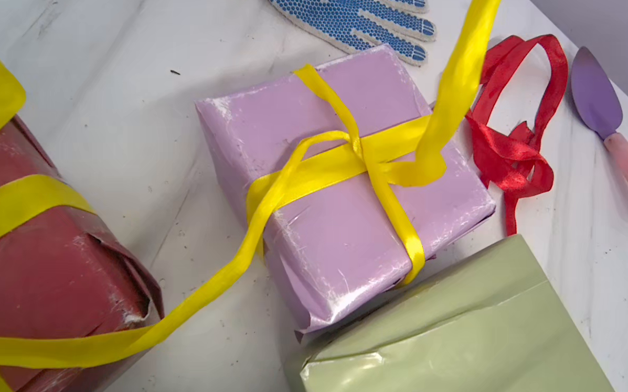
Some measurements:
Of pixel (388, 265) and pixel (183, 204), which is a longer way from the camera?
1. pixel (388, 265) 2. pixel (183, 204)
2

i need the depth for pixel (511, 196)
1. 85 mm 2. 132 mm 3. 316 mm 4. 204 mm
3

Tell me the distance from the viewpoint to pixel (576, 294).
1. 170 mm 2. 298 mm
2

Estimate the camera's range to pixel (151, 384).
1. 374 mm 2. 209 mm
2

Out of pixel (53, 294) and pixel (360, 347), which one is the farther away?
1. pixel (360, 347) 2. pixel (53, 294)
1

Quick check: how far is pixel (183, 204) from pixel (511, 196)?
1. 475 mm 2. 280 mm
2

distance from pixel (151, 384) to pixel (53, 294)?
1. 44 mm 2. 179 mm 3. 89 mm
3

